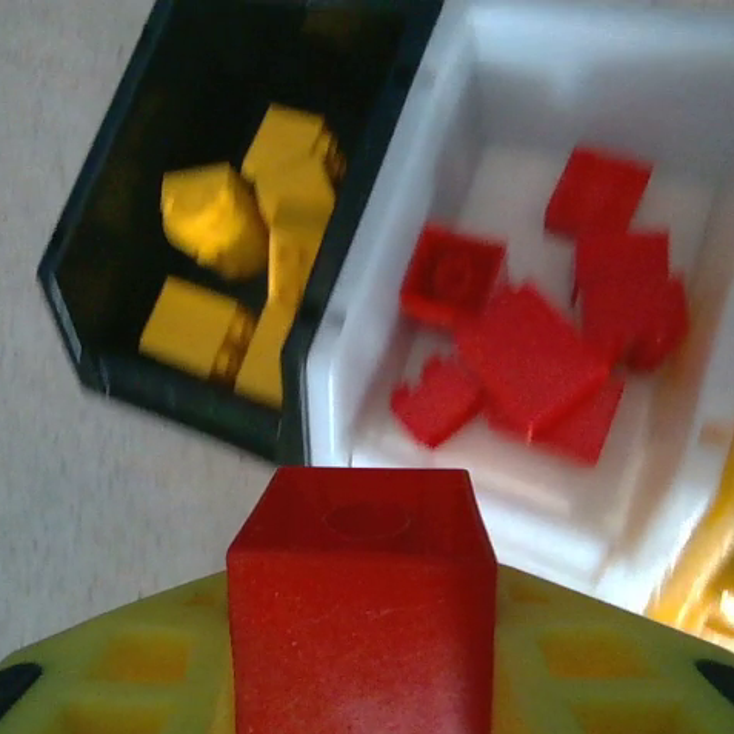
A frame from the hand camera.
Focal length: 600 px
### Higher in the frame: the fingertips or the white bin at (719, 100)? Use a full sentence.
In the frame, the white bin at (719, 100) appears higher than the fingertips.

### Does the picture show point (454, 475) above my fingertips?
Yes.

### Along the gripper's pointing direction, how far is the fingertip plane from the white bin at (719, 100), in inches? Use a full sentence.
Looking down the gripper's axis, the fingertips are behind the white bin at (719, 100) by 5.8 inches.

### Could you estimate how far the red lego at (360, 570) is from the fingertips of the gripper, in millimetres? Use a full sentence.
Measured at the fingertips, my distance to the red lego at (360, 570) is 30 millimetres.

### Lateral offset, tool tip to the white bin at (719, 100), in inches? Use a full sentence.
To line the gripper up with the white bin at (719, 100), it needs to move 4.6 inches to the right.

